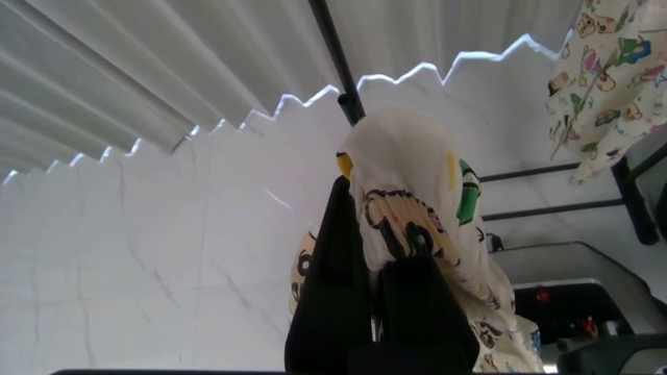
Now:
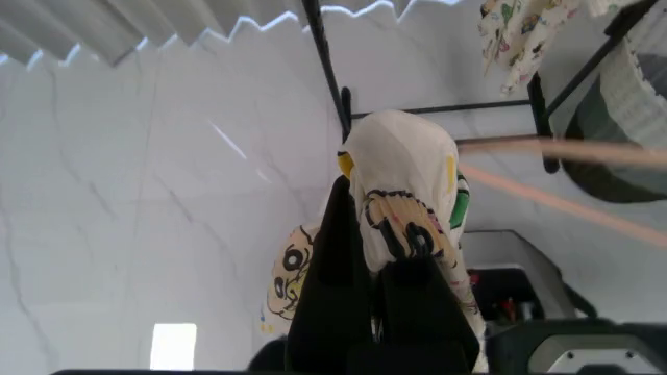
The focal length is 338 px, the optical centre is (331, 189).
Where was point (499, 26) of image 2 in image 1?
[569, 113]
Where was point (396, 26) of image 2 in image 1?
[442, 89]
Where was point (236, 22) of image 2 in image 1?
[279, 100]
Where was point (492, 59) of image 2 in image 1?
[560, 143]
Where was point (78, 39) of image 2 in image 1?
[137, 133]
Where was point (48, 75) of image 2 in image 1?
[117, 166]
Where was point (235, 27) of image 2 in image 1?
[278, 106]
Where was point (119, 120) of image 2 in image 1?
[177, 206]
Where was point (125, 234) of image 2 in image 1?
[186, 323]
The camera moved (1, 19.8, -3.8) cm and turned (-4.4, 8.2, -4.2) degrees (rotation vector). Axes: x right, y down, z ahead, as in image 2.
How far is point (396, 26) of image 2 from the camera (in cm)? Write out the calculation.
Match in image 1: (442, 89)
Lens distortion: small
Without the rotation = (442, 89) rotated by (4.4, -8.2, 4.2) degrees = (400, 71)
Disparity in y = 71 − 26 = 45 px
Pixels from centre = 71 − 189 = -118 px
Depth = (focal length × move down − pixels from centre × move ahead) / disparity = (338 × 19.8 − (-118) × (-3.8)) / 45 = (6692.4 − 448.4) / 45 = 6244 / 45 = 138.8 cm
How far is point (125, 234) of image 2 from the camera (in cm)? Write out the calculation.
Match in image 1: (186, 323)
Lens distortion: small
Without the rotation = (186, 323) rotated by (4.4, -8.2, 4.2) degrees = (120, 290)
Disparity in y = 290 − 234 = 56 px
Pixels from centre = 290 − 189 = 101 px
Depth = (focal length × move down − pixels from centre × move ahead) / disparity = (338 × 19.8 − 101 × (-3.8)) / 56 = (6692.4 − (-383.8)) / 56 = 7076.2 / 56 = 126.4 cm
